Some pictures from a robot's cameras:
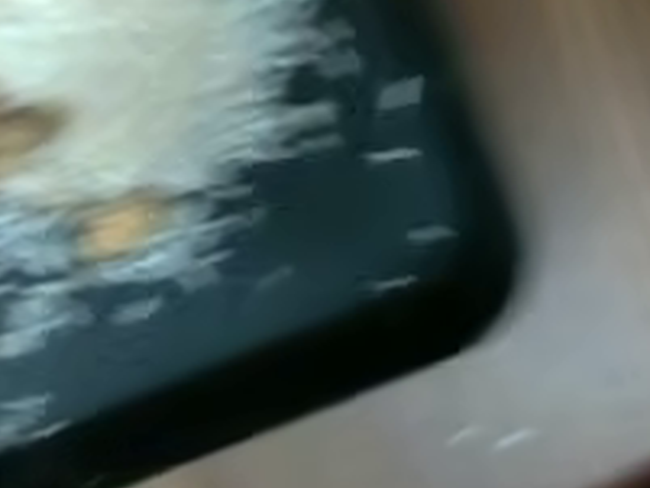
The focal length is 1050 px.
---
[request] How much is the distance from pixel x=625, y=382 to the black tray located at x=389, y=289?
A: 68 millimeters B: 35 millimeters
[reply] A
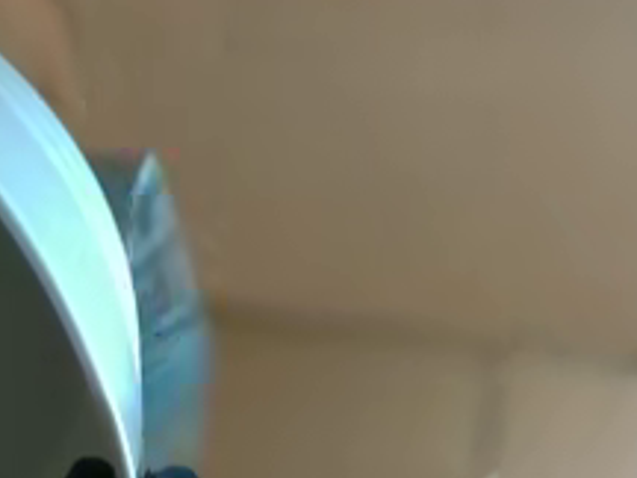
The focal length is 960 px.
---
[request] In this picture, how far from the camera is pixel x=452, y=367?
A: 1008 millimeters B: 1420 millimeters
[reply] B
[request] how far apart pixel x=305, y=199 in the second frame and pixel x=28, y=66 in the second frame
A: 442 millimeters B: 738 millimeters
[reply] A
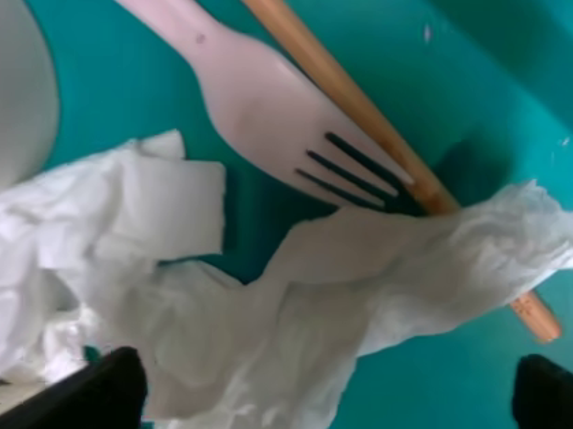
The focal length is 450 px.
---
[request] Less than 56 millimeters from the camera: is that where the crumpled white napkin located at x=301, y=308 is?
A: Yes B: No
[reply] B
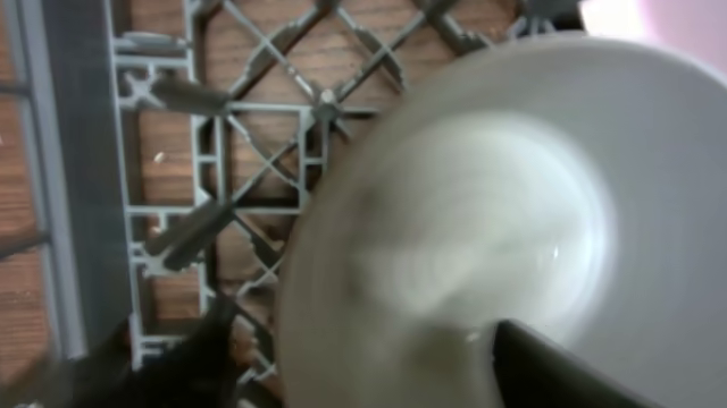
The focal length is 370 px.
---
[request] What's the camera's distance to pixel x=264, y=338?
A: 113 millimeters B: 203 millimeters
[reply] B
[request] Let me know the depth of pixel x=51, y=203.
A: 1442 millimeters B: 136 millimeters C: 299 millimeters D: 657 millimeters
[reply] B
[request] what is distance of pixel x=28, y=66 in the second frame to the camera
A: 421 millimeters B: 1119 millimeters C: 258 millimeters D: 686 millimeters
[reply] D
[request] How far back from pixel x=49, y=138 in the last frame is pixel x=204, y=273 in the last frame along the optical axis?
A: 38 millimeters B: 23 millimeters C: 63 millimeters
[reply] C
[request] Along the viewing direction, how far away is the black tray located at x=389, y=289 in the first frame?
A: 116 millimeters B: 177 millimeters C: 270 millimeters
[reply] C
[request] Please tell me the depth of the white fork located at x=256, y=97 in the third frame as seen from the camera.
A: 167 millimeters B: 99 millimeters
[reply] B
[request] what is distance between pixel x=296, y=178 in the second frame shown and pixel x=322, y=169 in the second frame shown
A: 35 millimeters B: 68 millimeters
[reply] A
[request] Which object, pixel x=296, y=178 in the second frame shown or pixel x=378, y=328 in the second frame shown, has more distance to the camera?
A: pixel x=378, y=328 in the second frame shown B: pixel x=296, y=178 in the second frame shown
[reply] A
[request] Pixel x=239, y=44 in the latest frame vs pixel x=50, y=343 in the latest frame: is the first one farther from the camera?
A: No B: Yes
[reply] B
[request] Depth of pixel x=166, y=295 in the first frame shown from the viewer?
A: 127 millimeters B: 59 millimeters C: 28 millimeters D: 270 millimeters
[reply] D
